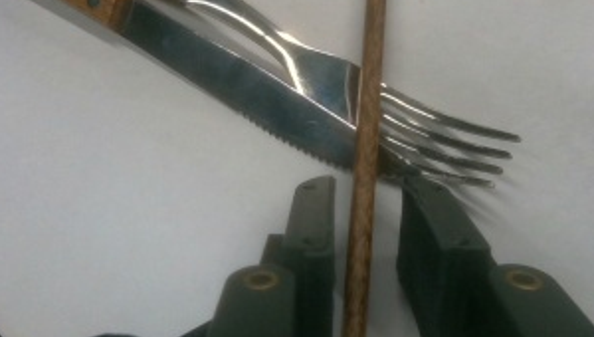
The distance from the camera to the spot at pixel (187, 106) is 5in.
The Euclidean distance from the spot at pixel (321, 296) to the spot at pixel (187, 106) measures 3in.
Between the spot at pixel (321, 296) and the spot at pixel (527, 70), the one that comes first in depth is the spot at pixel (321, 296).
The camera depth at the spot at pixel (28, 252) is 5in.
Along the camera's viewing axis, the spot at pixel (587, 110) is 5in out.
The distance of the spot at pixel (527, 70) from the spot at pixel (246, 250) is about 4in.
Measured from the camera, the spot at pixel (535, 199) is 4in away.
